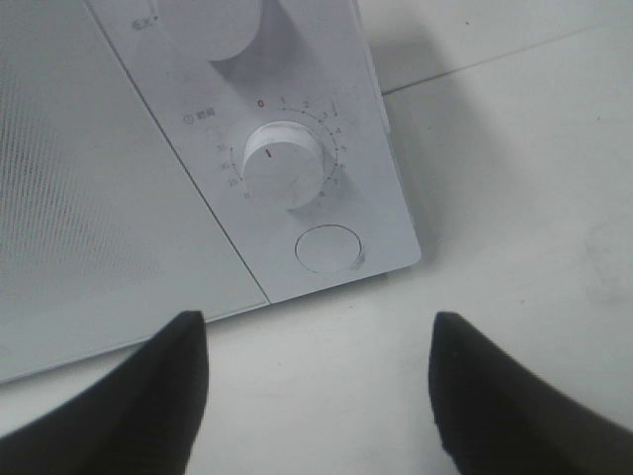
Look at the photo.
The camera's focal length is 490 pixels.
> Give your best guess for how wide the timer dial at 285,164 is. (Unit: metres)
Probably around 0.035 m.
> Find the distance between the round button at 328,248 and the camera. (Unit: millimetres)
About 268 mm from the camera.
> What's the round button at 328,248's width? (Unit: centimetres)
About 3.7 cm across.
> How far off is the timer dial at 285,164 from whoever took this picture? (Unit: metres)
The camera is 0.214 m from the timer dial at 285,164.
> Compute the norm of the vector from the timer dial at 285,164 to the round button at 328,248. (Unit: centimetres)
About 7.0 cm, straight-line.
